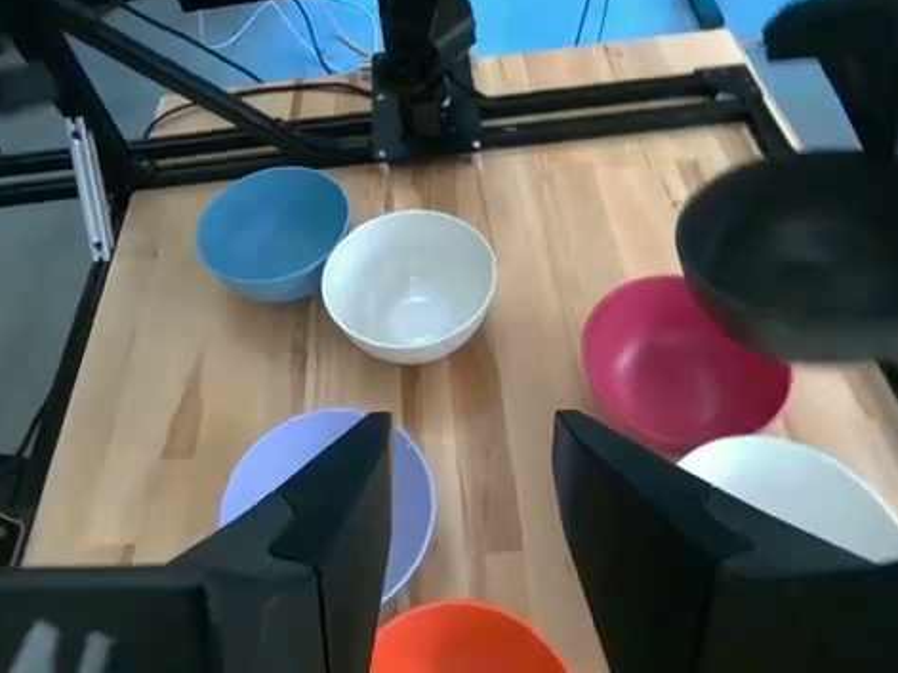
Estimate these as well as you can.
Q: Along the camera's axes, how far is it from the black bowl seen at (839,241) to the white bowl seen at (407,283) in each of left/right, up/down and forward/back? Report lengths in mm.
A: left: 267 mm; down: 8 mm; forward: 220 mm
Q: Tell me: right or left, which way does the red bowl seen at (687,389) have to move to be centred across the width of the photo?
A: left
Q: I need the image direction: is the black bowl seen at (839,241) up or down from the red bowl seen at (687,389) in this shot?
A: up
